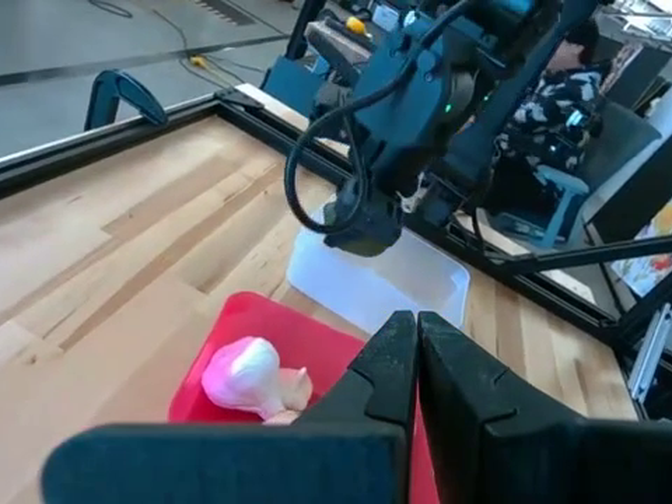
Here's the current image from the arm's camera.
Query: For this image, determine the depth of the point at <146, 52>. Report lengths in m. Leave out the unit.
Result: 2.98
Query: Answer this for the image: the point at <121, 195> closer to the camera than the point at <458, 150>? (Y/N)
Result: Y
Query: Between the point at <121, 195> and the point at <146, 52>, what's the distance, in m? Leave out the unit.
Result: 2.94
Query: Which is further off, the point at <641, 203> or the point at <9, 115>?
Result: point at <641, 203>
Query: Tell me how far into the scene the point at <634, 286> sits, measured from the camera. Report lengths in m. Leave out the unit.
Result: 3.22
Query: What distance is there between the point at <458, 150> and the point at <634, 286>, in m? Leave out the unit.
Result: 3.37
